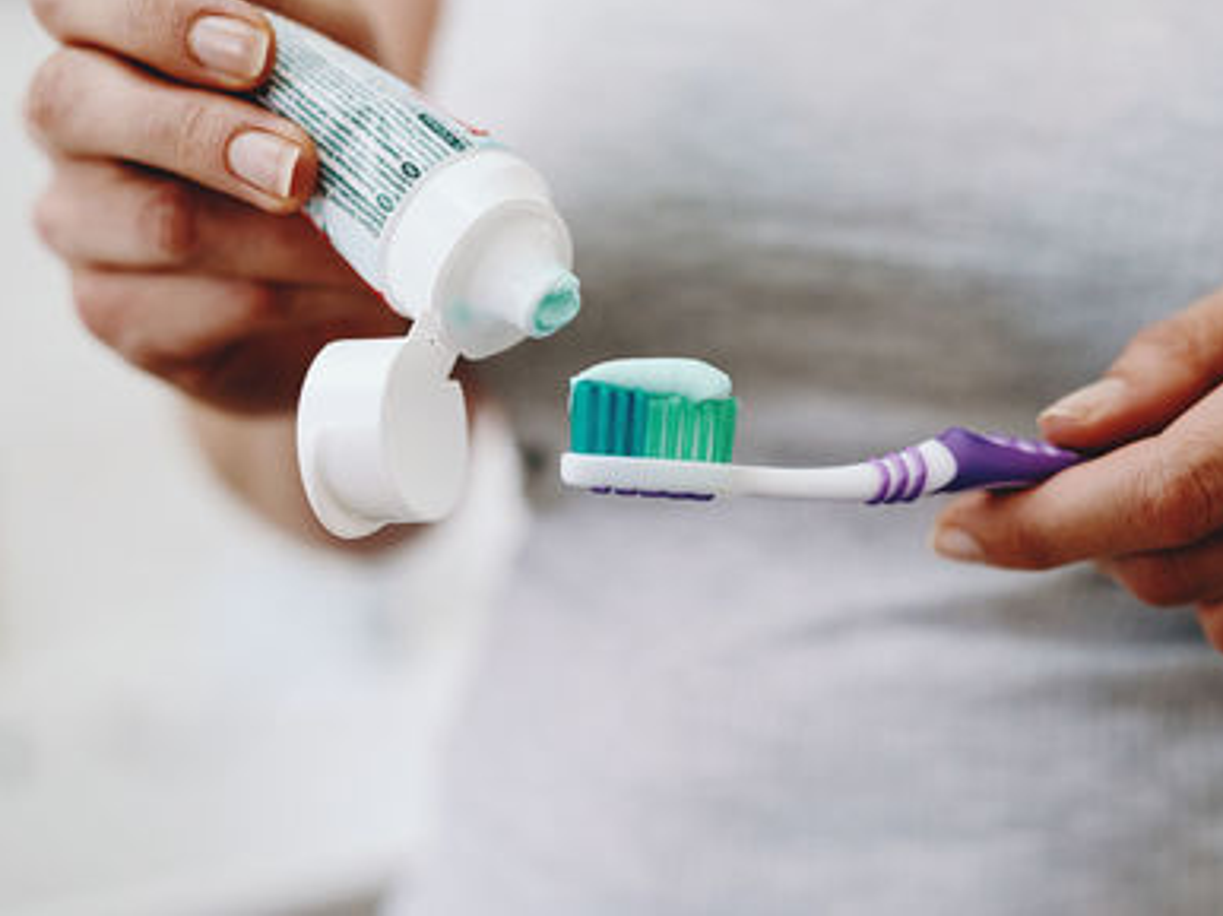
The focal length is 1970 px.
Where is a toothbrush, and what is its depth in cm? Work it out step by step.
Pixel: (701, 429)
Opposite edges: (575, 423), (1075, 461)
Apparent span = √((1075 − 575)² + (461 − 423)²) = 501 px
Real span ≈ 8.5 cm
Depth = focal length × real span / apparent span = 1970 × 8.5 / 501 = 33.4 cm
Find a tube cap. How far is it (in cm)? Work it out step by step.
Pixel: (381, 432)
Opposite edges: (365, 534), (419, 321)
Apparent span = √((419 − 365)² + (534 − 321)²) = 220 px
Real span ≈ 3.6 cm
Depth = focal length × real span / apparent span = 1970 × 3.6 / 220 = 32.2 cm
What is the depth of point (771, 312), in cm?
48.6
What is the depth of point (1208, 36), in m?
0.469
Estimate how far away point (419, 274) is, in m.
0.329
